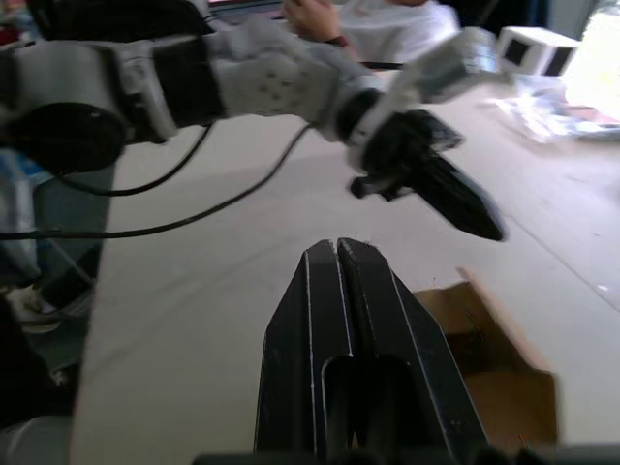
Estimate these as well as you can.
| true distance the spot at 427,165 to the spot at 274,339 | 204 millimeters |
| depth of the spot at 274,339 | 66 millimeters |
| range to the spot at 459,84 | 217 millimeters |
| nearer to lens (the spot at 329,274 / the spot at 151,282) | The spot at 329,274 |
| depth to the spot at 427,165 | 242 millimeters |
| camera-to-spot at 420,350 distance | 61 millimeters |
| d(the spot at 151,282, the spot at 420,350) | 288 millimeters |
